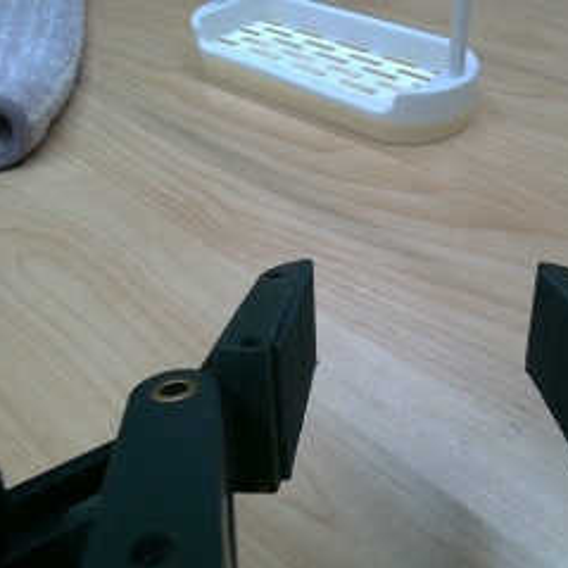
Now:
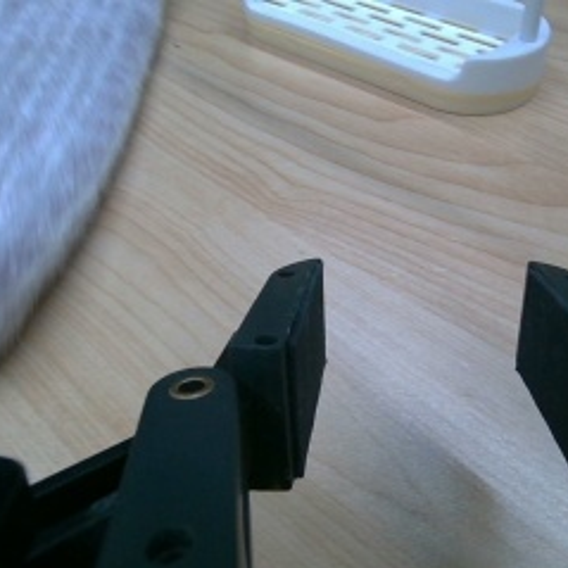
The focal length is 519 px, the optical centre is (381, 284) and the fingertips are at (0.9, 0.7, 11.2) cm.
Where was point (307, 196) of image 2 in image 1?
[243, 223]
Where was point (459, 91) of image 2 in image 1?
[396, 122]
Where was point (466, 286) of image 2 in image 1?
[387, 305]
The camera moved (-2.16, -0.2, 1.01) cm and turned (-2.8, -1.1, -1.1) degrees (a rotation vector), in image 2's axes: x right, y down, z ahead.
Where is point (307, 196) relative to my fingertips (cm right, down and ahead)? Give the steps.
Same point in image 1: (243, 223)
Lens distortion: small
Without the rotation = (243, 223) rotated by (2.8, 1.1, 1.1) degrees = (254, 195)
Shift in x = 254 - 307 = -53 px
Pixels from centre = 254 - 381 = -127 px
Depth = (focal length · move right - pixels from centre · move ahead) / shift = (519 · (-2.16) - (-127) · 1.01) / (-53) = (-1121.04 - (-128.27)) / (-53) = -992.77 / (-53) = 18.7 cm
Right of the camera = (x - centre x) · depth / focal length = (307 - 381) · 18.7 / 519 = -2.7 cm
Down from the camera = (y - centre y) · depth / focal length = (196 - 284) · 18.7 / 519 = -3.2 cm
From the fingertips = (right, down, depth) - fingertips = (-2.7, -3.2, 18.7) - (0.9, 0.7, 11.2) = (-3.6, -3.9, 7.5) cm
Is that point where the fingertips would close? no
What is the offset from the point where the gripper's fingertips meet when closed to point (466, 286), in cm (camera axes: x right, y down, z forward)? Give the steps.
Same point in image 1: (387, 305)
Lens distortion: small
Without the rotation = (387, 305) rotated by (2.8, 1.1, 1.1) degrees = (397, 280)
Shift in x = 397 - 466 = -69 px
Pixels from centre = 397 - 381 = 16 px
Depth = (focal length · move right - pixels from centre · move ahead) / shift = (519 · (-2.16) - 16 · 1.01) / (-69) = (-1121.04 - 16.16) / (-69) = -1137.2 / (-69) = 16.5 cm
Right of the camera = (x - centre x) · depth / focal length = (466 - 381) · 16.5 / 519 = 2.7 cm
Down from the camera = (y - centre y) · depth / focal length = (286 - 284) · 16.5 / 519 = 0.1 cm
From the fingertips = (right, down, depth) - fingertips = (2.7, 0.1, 16.5) - (0.9, 0.7, 11.2) = (1.8, -0.6, 5.3) cm
Is that point where the fingertips would close? no
